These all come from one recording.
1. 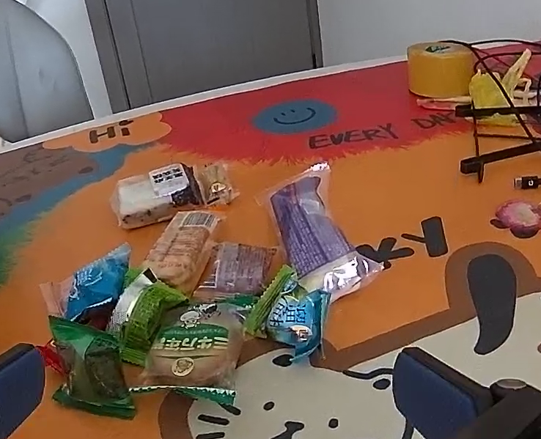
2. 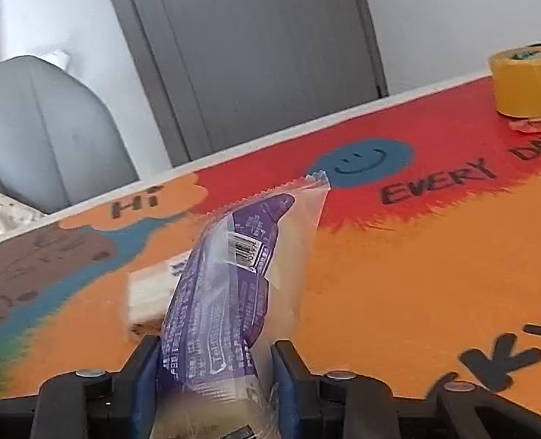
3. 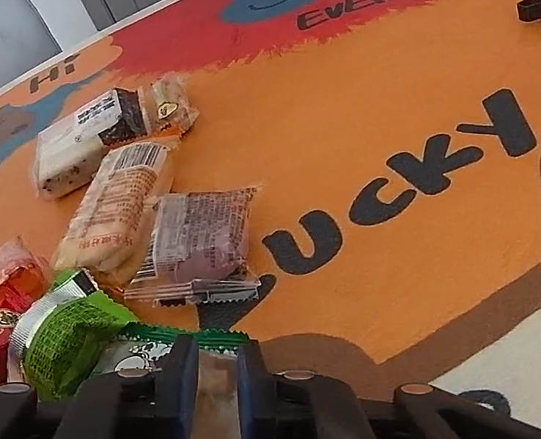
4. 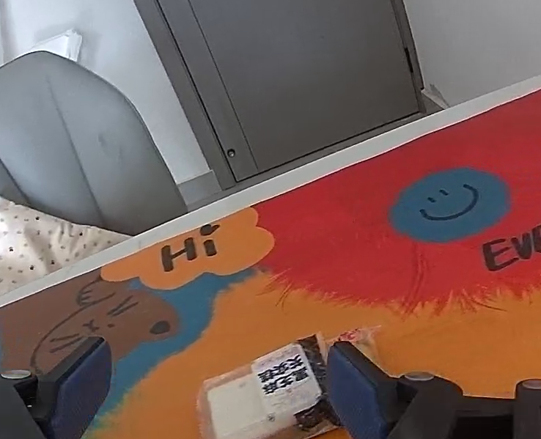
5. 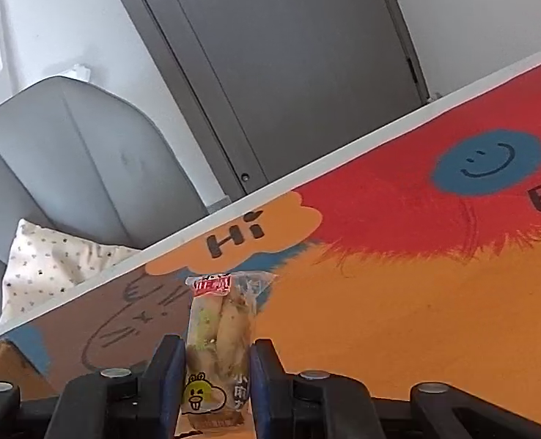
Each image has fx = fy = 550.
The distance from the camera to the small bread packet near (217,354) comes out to 13.6 centimetres.
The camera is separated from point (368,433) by 7.7 centimetres.
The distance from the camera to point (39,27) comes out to 163.1 centimetres.
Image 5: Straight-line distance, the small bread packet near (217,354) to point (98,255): 78.9 centimetres.
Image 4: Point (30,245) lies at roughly 81.5 centimetres from the camera.
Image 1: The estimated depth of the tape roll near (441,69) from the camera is 58.6 centimetres.
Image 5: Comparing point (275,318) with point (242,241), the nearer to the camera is point (275,318).
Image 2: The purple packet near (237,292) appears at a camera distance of 13.6 centimetres.
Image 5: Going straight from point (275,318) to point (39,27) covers 164.7 centimetres.
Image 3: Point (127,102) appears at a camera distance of 30.6 centimetres.
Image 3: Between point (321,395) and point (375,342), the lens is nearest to point (321,395).
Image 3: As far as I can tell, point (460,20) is 30.6 centimetres from the camera.
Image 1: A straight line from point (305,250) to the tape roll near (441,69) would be 34.2 centimetres long.
